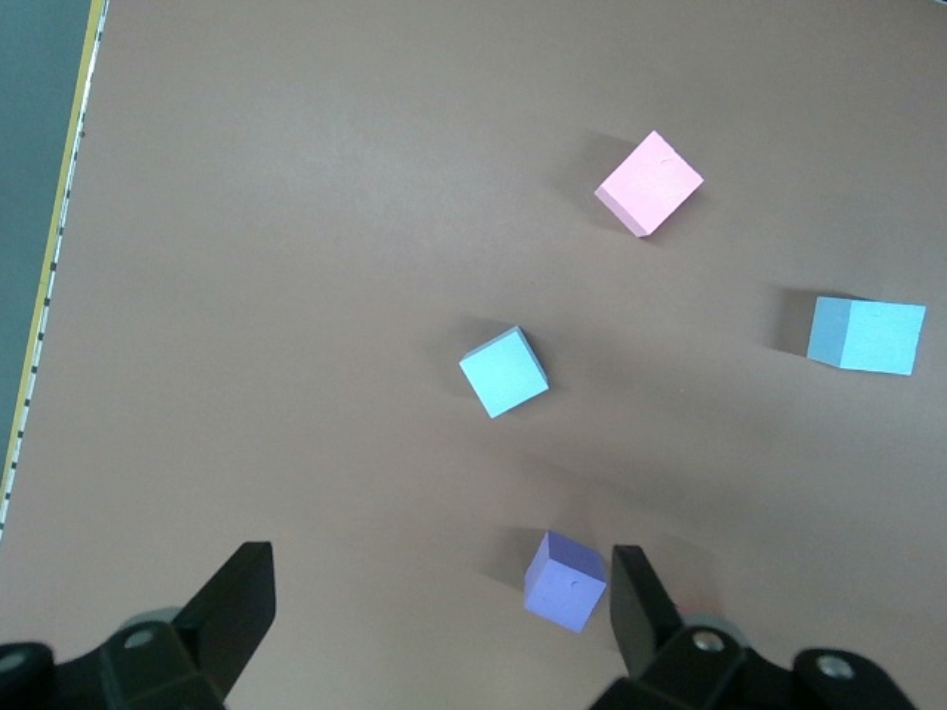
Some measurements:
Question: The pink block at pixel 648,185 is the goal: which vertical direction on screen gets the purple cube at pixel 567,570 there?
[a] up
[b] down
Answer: a

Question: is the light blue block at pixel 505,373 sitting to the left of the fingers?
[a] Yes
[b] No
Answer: b

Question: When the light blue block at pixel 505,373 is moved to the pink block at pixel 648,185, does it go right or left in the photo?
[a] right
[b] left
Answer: a

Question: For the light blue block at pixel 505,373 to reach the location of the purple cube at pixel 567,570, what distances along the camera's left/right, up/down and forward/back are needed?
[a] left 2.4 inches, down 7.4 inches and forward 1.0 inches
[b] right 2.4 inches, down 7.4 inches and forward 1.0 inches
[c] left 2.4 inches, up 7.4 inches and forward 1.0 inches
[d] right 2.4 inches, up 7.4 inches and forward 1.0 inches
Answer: b

